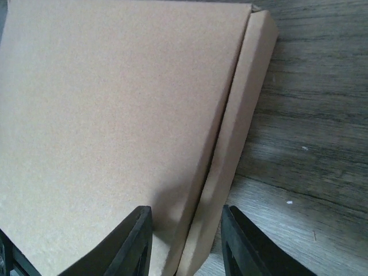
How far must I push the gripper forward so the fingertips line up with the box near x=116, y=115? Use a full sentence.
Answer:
Only counting the approach direction, the box near x=116, y=115 is forward of the fingertip plane by 32 millimeters.
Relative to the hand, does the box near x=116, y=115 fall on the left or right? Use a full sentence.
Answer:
For alignment with the box near x=116, y=115, the direction of travel is left.
